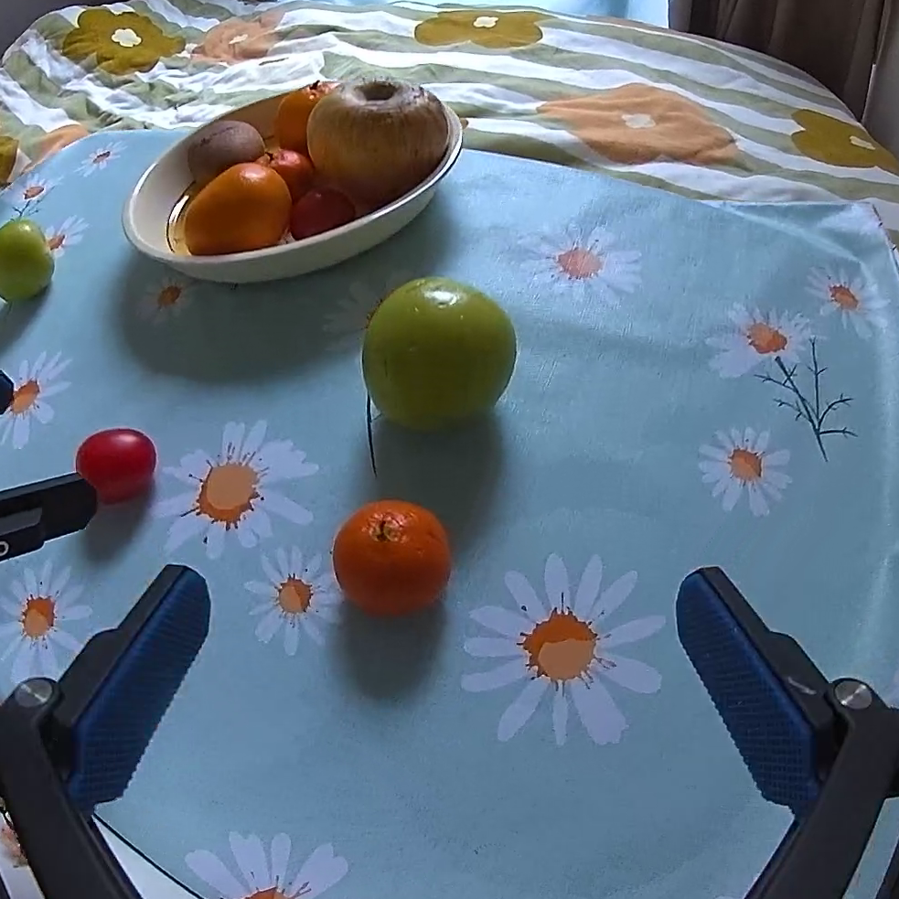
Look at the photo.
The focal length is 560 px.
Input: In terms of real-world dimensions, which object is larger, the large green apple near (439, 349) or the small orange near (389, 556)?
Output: The large green apple
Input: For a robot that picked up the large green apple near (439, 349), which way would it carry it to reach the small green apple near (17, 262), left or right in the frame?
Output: Left
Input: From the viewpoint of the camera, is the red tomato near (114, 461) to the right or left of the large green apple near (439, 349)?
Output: Left
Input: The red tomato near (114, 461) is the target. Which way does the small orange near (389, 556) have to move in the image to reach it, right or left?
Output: Left
